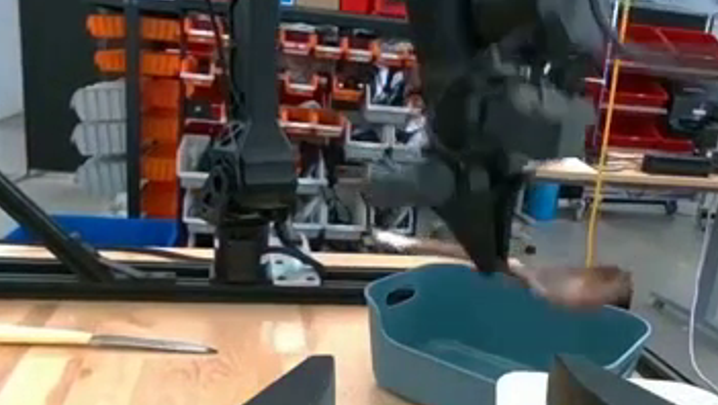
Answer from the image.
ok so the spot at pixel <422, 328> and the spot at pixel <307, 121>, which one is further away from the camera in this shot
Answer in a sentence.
It's the spot at pixel <307, 121>.
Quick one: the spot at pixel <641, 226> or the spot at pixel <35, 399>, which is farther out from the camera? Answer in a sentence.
I think the spot at pixel <641, 226>.
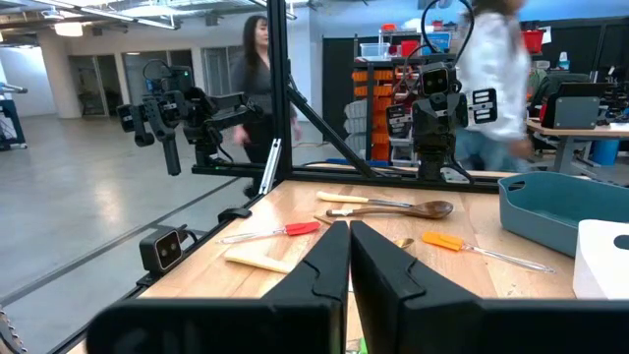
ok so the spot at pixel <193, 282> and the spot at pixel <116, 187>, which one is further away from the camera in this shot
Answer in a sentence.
It's the spot at pixel <116, 187>.
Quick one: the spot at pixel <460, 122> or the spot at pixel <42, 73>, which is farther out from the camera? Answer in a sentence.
I think the spot at pixel <42, 73>.
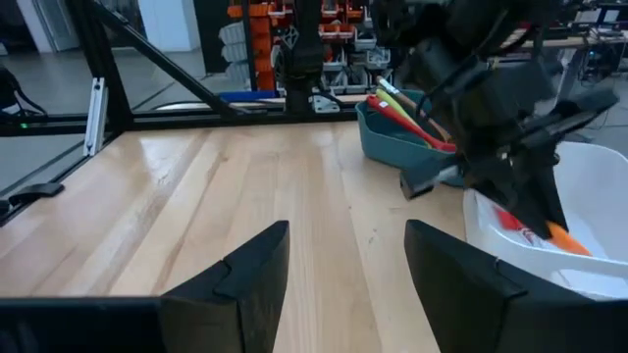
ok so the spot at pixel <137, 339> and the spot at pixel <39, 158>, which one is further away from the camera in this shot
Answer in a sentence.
It's the spot at pixel <39, 158>.
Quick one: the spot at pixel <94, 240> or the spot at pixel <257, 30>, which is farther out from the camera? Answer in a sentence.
I think the spot at pixel <257, 30>.
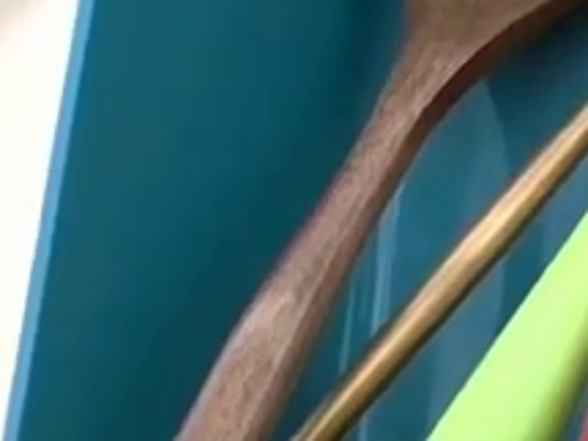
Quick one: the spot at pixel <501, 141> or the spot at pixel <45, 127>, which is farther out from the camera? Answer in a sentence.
I think the spot at pixel <45, 127>.
